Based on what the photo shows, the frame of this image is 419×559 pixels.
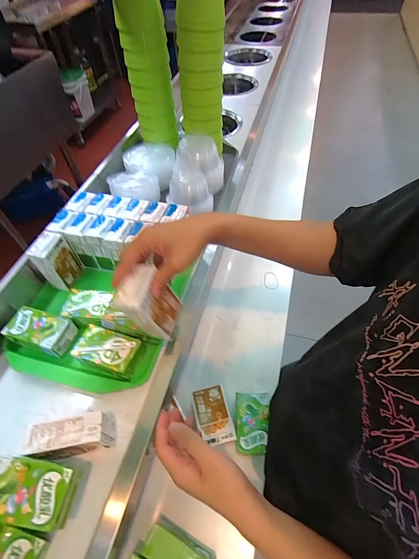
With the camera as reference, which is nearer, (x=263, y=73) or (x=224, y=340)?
(x=224, y=340)

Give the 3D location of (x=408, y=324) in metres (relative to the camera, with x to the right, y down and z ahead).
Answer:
(0.169, 0.041, 0.232)

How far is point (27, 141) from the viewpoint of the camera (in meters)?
1.833

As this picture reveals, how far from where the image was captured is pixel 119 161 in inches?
31.63

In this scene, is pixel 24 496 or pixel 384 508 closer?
pixel 384 508

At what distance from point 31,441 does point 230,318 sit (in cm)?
45.7

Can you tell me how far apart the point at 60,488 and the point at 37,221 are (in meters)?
2.111

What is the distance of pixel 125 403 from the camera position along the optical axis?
1.520 ft

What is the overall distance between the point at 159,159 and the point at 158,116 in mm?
117

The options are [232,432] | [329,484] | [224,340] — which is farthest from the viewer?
[224,340]

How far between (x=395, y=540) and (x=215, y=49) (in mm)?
868

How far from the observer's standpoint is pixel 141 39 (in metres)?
0.705

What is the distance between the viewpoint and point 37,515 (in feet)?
1.017

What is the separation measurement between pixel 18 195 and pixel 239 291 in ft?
5.770

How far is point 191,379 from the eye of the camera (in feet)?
1.948

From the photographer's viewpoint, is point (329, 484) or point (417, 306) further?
point (329, 484)

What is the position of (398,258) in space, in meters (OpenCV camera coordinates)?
(0.215, -0.020, 0.318)

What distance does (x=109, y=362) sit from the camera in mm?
470

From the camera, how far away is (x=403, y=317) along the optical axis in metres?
0.238

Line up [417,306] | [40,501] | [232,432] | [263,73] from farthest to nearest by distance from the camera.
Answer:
[263,73], [232,432], [40,501], [417,306]

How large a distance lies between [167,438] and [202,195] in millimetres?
551

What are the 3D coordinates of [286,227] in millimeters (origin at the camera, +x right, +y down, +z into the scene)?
(112, -69, 411)

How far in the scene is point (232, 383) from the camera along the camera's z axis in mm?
594
